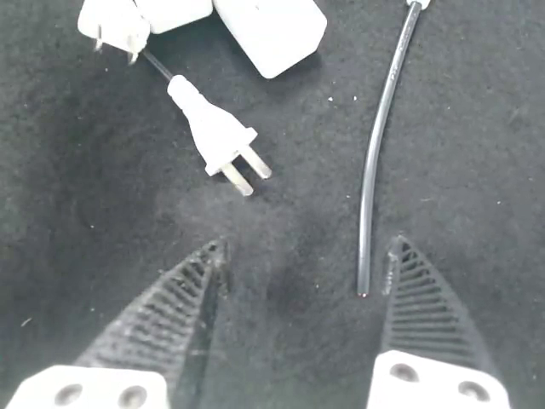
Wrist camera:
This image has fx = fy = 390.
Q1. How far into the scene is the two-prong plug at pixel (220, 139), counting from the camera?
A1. 145 mm

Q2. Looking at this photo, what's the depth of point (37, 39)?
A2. 166 mm

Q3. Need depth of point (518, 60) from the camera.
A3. 170 mm

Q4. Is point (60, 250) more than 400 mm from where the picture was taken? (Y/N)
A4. N

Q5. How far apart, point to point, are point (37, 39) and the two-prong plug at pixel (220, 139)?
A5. 95 mm

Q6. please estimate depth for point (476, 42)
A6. 171 mm

